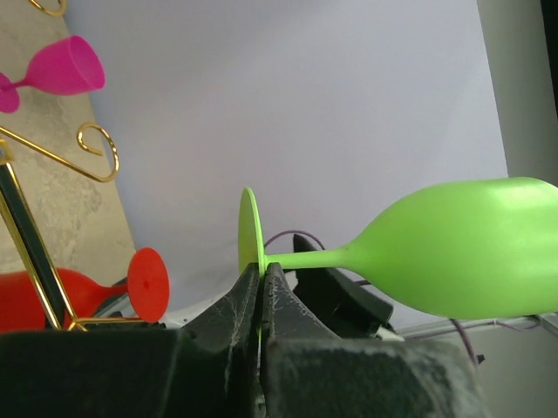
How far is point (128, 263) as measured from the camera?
2.677 feet

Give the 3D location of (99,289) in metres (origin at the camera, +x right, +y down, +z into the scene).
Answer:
(-0.186, 0.079, 0.341)

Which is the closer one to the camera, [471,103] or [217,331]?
[217,331]

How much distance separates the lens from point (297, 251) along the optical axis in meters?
0.31

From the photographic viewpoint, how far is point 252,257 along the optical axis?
15.2cm

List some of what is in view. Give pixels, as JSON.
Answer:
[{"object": "red glass", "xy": [87, 292]}, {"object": "green wine glass", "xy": [453, 248]}]

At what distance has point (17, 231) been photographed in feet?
0.73

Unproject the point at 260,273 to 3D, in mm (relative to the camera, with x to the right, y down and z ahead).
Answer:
(-9, 23, 129)

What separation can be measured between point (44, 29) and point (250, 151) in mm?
506

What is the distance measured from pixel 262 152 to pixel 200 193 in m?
0.19

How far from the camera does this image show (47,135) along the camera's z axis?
647mm

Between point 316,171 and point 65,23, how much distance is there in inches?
28.73

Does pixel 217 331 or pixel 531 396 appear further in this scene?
pixel 531 396

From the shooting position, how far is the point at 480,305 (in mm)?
144

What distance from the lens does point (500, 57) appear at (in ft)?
5.87

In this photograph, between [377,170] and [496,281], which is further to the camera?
[377,170]

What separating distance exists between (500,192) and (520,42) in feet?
7.16

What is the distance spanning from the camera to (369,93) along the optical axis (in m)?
0.81
